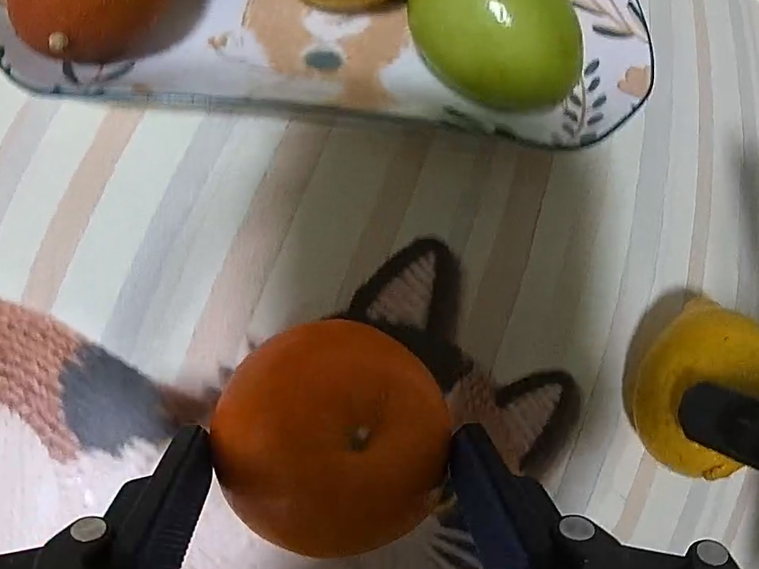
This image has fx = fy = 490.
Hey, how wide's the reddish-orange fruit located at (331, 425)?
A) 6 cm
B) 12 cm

A)

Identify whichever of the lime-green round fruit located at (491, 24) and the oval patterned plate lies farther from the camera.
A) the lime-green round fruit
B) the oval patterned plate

B)

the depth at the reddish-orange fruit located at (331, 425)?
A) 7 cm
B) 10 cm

B)

